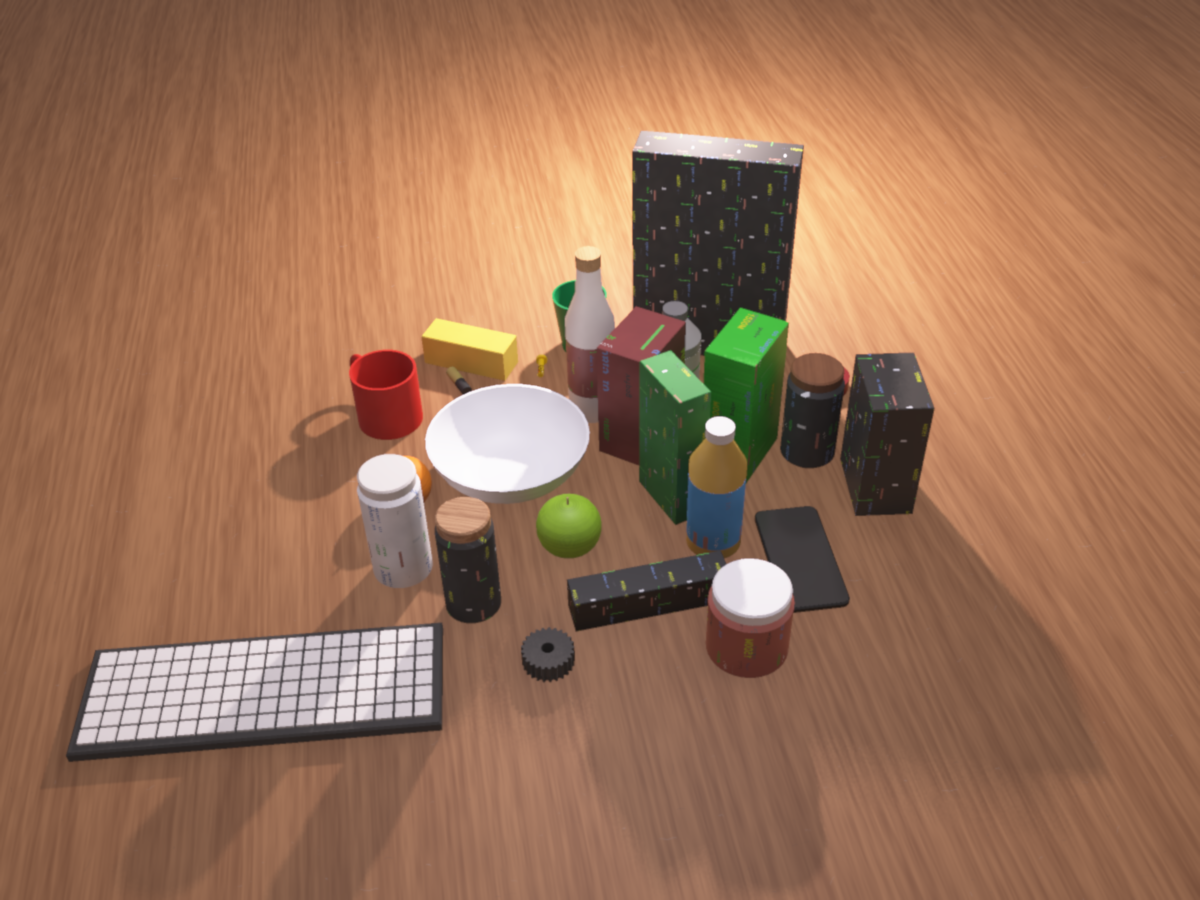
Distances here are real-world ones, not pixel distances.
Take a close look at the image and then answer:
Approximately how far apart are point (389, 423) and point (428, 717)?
44.1 centimetres

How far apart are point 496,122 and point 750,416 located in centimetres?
101.2

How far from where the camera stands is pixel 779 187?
1.464 meters

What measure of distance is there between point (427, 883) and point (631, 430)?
0.582 m

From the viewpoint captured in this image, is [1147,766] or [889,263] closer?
[1147,766]

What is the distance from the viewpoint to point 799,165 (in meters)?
1.441

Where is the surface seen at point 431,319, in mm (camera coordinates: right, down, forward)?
(-236, -183, 1727)

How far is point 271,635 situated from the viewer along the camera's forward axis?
1.301 metres

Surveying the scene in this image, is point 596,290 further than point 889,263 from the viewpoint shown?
No

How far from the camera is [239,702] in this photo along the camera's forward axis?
1.219 m

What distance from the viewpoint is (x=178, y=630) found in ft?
4.292

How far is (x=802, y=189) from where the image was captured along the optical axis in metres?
1.978

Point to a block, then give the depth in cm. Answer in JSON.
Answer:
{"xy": [470, 349], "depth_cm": 160.4}

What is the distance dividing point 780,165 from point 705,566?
488 millimetres

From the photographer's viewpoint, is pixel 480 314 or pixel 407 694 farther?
pixel 480 314

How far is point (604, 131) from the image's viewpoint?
213.9 centimetres

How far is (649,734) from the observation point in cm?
119.8

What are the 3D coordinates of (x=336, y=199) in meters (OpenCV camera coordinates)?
(-0.424, -0.403, 1.981)
